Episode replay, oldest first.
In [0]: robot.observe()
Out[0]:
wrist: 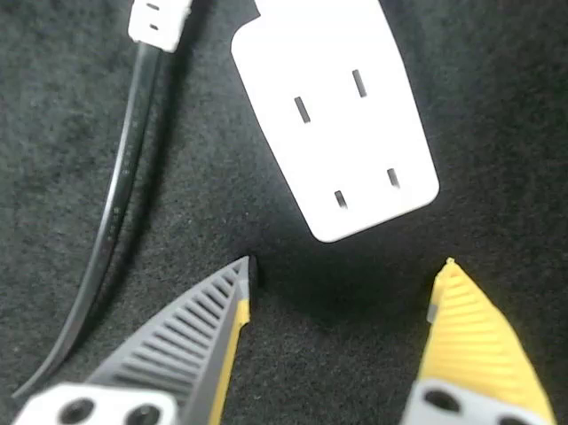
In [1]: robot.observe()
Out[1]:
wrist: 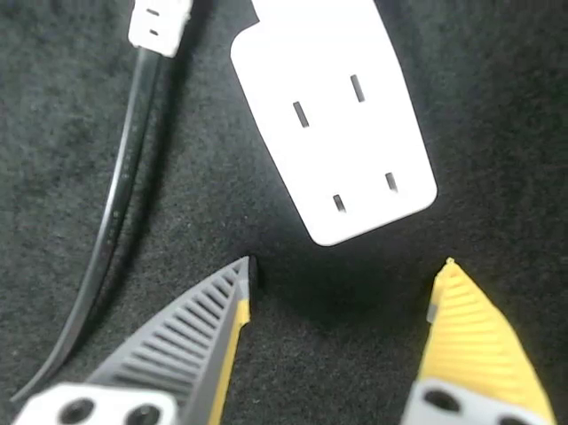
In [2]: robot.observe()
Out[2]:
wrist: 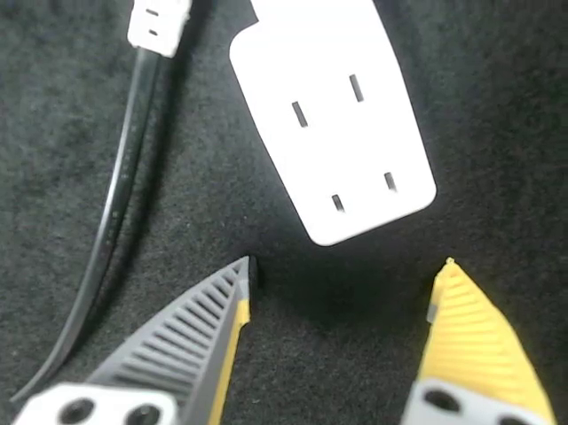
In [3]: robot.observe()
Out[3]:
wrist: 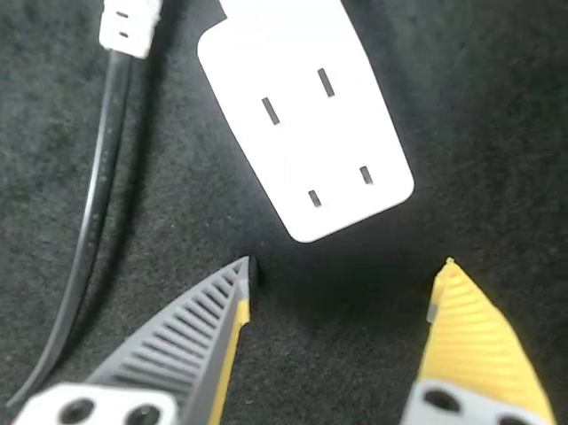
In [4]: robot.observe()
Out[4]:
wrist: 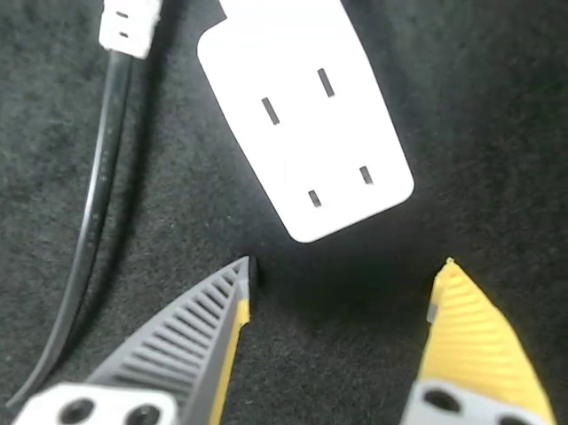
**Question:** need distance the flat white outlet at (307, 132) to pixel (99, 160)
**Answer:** 4.7 cm

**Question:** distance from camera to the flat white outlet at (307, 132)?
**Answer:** 8.1 cm

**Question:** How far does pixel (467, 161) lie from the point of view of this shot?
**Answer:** 10.4 cm

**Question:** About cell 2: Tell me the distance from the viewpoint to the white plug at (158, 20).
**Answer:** 8.2 cm

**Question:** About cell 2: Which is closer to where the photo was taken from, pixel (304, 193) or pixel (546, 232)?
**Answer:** pixel (304, 193)

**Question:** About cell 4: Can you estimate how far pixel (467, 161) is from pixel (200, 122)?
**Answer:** 6.9 cm

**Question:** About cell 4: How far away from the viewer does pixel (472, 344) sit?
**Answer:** 8.8 cm

